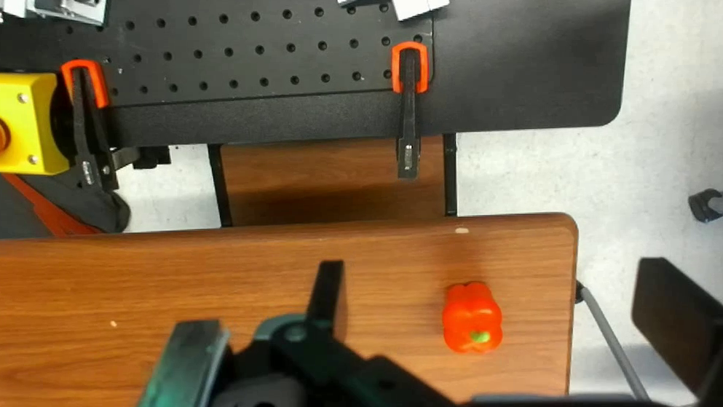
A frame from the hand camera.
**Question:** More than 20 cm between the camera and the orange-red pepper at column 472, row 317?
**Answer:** Yes

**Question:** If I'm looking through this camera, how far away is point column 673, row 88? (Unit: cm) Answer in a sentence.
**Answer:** The distance from the camera to point column 673, row 88 is 121.6 cm.

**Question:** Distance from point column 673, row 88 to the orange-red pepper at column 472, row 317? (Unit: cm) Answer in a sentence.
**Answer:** Between the orange-red pepper at column 472, row 317 and point column 673, row 88, the distance is 108.8 cm.

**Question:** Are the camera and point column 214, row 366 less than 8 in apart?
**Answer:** Yes

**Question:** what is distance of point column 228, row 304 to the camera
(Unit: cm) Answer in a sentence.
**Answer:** In camera coordinates, point column 228, row 304 has a depth of 47.4 cm.

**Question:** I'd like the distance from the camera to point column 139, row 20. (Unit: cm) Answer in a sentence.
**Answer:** The z-distance from the camera to point column 139, row 20 is 43.4 cm.

